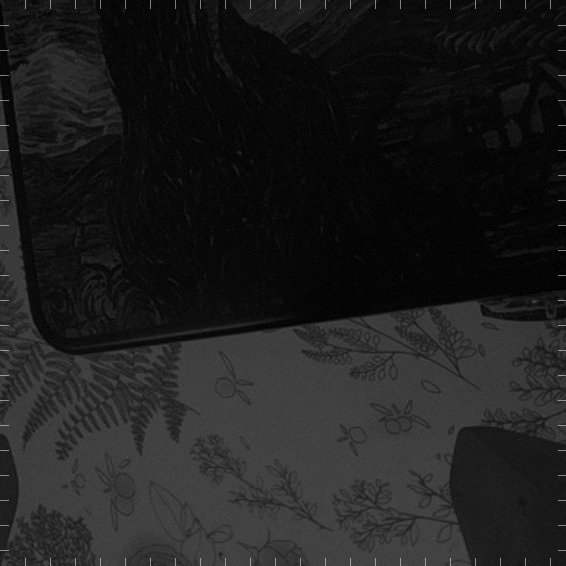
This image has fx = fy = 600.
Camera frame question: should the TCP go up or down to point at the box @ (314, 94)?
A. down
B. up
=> B. up
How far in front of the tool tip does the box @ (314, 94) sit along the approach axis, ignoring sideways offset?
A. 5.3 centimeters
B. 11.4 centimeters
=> A. 5.3 centimeters
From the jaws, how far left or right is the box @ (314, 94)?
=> 1.7 centimeters right
